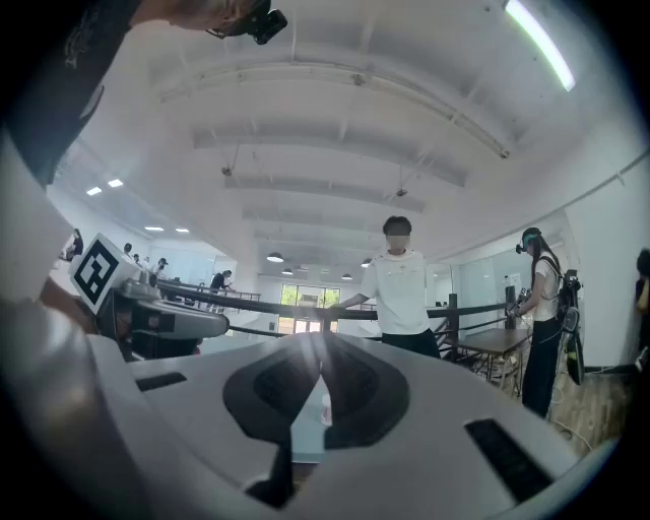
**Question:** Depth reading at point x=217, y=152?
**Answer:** Its depth is about 8.0 ft.

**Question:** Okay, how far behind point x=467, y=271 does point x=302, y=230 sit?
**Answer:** Roughly 8.0 ft.

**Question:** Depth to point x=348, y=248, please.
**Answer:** 20.1 ft or so.

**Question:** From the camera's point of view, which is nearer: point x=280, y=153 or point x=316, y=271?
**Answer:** Point x=280, y=153, it seems.

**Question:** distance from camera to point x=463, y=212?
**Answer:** 8.3 ft, roughly.

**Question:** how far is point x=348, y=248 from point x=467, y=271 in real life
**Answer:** Just about 13.5 ft.

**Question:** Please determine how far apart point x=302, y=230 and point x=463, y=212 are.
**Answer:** About 15.4 ft.

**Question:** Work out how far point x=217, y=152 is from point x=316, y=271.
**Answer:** The distance is about 18.1 ft.

